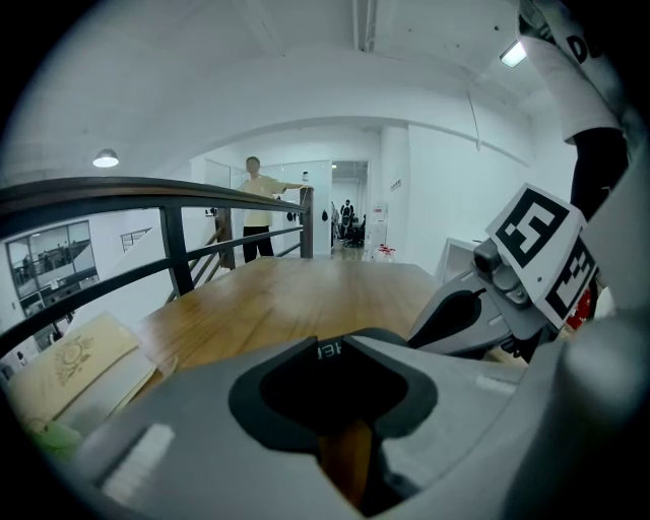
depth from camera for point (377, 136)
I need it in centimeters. 285.6
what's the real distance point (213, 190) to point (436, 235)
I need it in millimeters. 1608
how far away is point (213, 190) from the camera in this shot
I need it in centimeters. 45.4
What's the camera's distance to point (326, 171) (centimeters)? 340.4
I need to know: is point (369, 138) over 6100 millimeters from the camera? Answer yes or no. no
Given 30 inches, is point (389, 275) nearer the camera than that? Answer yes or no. yes
